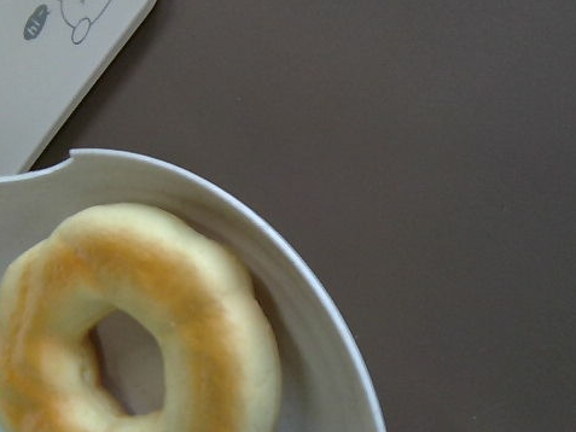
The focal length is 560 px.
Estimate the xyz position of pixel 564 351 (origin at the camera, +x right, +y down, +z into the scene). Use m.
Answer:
(0.119, 0.059, 0.240)

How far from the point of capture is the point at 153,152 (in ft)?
1.13

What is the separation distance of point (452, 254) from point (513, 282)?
3.0 cm

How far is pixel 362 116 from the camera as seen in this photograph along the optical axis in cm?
28.2

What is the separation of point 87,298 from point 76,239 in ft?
0.06

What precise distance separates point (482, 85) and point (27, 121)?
304mm

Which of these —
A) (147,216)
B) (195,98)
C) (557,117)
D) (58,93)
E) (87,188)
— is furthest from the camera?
(58,93)

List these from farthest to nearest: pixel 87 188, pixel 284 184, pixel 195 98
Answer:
pixel 195 98 → pixel 284 184 → pixel 87 188

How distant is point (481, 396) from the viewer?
255mm

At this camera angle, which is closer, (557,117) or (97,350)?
(97,350)

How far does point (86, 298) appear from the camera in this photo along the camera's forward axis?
18.4 centimetres

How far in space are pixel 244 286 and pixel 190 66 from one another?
19.5cm

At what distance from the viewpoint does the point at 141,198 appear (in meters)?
0.19

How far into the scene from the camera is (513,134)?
249mm

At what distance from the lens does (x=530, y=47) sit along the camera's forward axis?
9.67 inches

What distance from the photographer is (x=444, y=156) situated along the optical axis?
26.3cm

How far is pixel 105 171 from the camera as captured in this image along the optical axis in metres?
0.20

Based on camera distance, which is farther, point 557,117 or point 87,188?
point 557,117

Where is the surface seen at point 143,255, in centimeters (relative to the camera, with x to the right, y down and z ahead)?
(-4.4, 1.2, 17.1)

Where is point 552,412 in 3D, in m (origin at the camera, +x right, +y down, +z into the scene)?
(0.115, 0.085, 0.242)

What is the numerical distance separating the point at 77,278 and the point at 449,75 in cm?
18.7

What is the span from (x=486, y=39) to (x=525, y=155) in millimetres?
57
